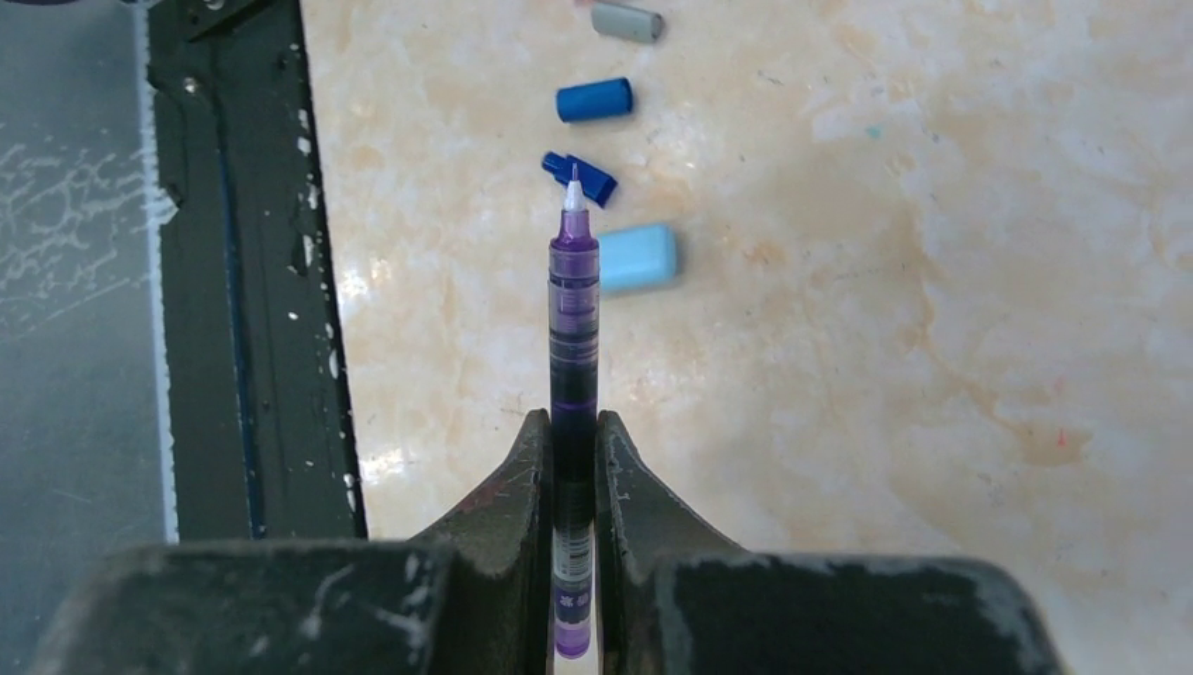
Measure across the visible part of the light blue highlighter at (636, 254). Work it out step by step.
True size ≈ 2.3 cm
Edge pixels: (632, 228), (642, 287)
Size in the image = √((642 - 632)² + (287 - 228)²) = 60 px
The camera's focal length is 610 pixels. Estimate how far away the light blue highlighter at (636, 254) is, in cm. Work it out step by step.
Distance = focal length · true size / size in the image = 610 · 2.3 / 60 = 23.4 cm
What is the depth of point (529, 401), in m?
0.265
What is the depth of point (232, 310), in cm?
33.1
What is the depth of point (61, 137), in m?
0.409
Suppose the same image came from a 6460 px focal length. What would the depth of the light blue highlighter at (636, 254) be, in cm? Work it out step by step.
Distance = focal length · true size / size in the image = 6460 · 2.3 / 60 = 247.6 cm
